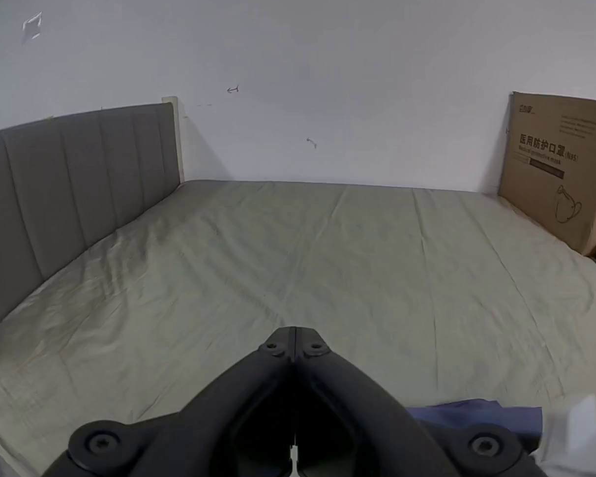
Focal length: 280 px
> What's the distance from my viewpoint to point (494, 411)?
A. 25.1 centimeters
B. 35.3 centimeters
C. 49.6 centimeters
A
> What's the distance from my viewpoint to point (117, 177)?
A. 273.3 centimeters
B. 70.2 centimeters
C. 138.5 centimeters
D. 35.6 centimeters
B
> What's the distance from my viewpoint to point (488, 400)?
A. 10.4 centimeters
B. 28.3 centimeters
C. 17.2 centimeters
B
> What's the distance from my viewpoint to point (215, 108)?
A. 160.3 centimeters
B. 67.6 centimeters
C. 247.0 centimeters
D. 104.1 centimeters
D
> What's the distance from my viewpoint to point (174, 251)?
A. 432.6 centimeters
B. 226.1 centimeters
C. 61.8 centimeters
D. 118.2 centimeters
C
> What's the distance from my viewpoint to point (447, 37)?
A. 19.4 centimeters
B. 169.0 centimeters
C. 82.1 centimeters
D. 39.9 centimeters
C
